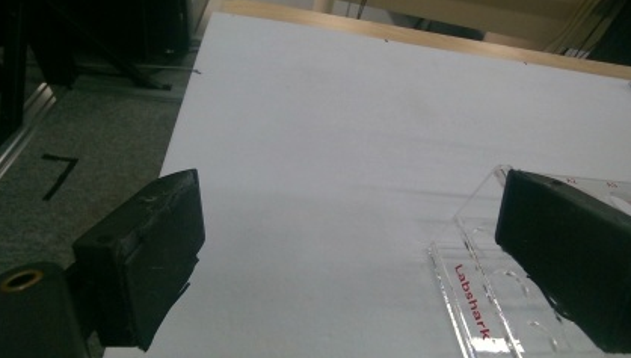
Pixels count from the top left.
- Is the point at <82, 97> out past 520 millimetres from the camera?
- Yes
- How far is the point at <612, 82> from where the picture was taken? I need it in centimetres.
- The point at <612, 82> sits about 45.5 centimetres away.
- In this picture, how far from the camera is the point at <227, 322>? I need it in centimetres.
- 15.0 centimetres, roughly.
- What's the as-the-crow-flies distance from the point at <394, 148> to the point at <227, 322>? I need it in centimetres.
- Somewhere around 17.5 centimetres.
